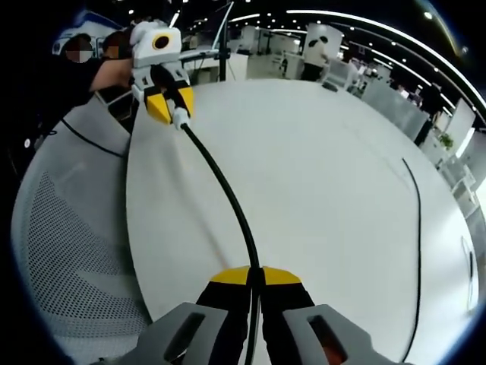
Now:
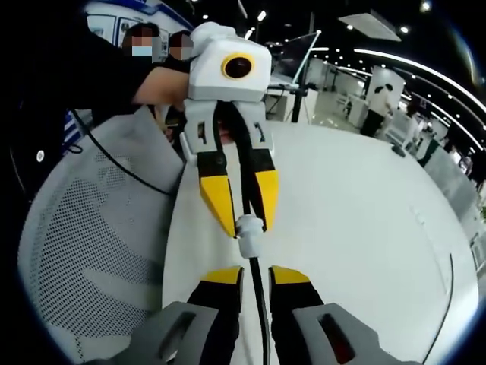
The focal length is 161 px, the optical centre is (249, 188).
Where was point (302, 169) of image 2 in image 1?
[226, 110]
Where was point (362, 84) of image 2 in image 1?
[298, 41]
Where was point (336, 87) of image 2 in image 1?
[271, 49]
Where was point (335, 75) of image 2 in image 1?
[269, 38]
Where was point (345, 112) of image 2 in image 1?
[282, 70]
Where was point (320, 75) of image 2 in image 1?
[252, 41]
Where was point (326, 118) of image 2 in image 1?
[264, 78]
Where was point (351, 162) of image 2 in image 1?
[274, 98]
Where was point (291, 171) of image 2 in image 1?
[216, 113]
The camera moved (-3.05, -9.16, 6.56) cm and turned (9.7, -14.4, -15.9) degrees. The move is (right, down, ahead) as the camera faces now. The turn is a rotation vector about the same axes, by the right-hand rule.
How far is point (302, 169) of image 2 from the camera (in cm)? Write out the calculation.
In image 1: (226, 110)
Lens distortion: too large to triangulate
Depth by eye: about 35.3 cm
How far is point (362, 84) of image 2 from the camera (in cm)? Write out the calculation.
In image 1: (298, 41)
Lens distortion: too large to triangulate
Depth by eye: about 305.6 cm
